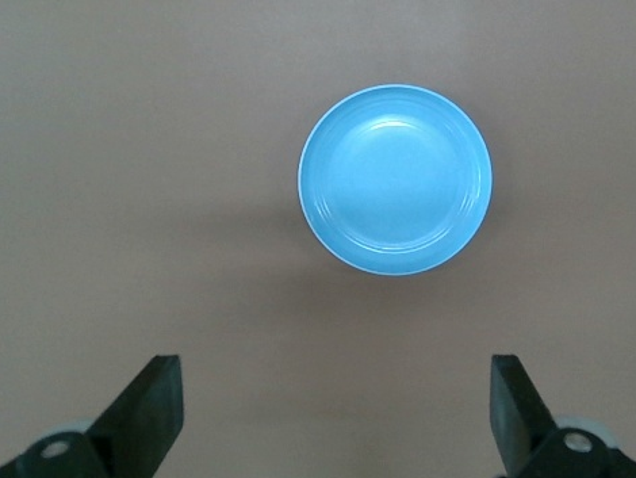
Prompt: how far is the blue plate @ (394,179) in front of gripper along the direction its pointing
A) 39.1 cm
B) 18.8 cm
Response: A

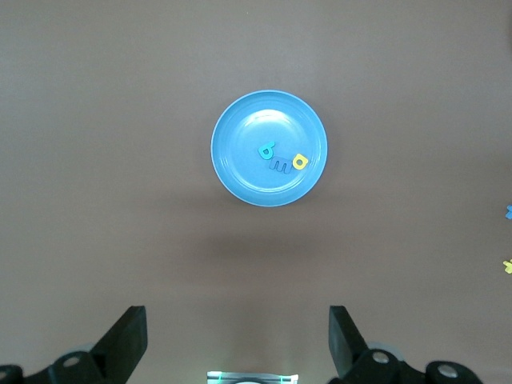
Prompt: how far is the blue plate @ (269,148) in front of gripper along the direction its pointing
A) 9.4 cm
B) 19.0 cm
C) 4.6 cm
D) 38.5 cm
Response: D

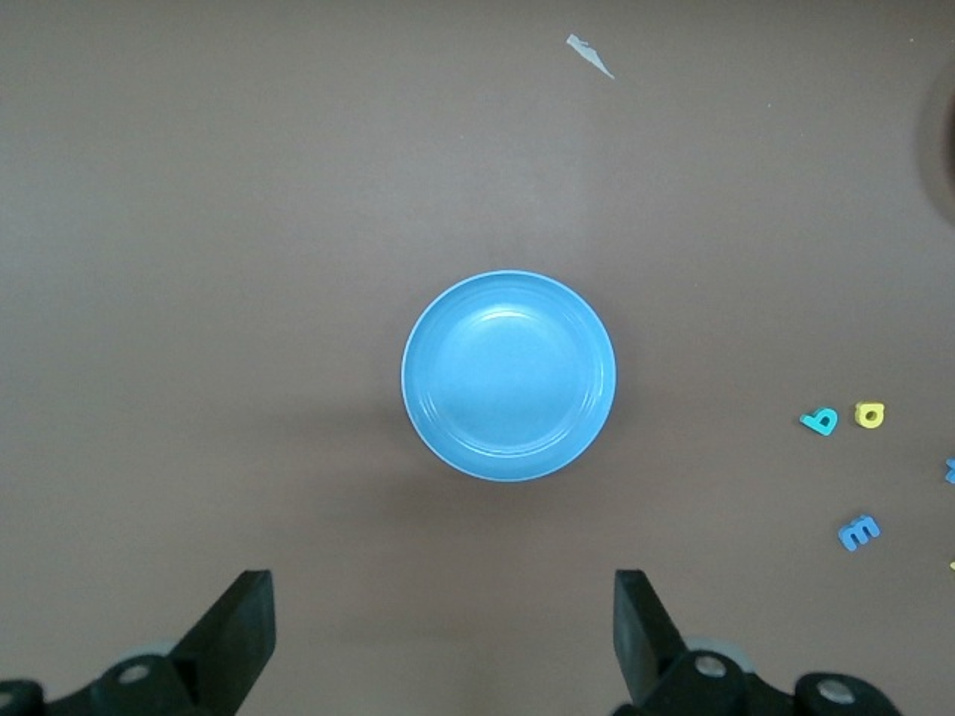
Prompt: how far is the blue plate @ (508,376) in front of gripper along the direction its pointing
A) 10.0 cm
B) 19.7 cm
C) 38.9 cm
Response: C

